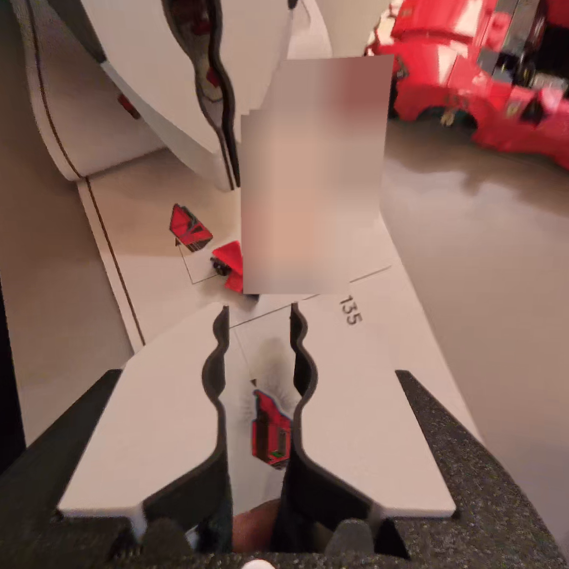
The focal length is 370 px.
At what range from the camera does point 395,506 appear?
0.196 ft

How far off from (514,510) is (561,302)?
13.5 cm

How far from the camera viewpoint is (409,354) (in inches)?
6.31

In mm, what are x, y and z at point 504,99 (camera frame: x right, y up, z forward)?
(86, 70, 161)

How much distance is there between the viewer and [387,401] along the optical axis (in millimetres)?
83

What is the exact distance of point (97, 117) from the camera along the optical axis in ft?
0.532

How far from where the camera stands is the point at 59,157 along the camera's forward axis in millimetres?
160

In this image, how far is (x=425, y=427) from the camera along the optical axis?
7.7 centimetres

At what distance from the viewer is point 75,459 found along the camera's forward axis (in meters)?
0.064

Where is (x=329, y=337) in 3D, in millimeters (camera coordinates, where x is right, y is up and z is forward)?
(13, -17, 106)

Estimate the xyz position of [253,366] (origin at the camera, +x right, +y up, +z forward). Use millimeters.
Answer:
(-14, -38, 158)

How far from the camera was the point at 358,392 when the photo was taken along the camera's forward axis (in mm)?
86

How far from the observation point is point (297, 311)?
119 mm

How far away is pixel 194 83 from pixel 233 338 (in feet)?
0.312
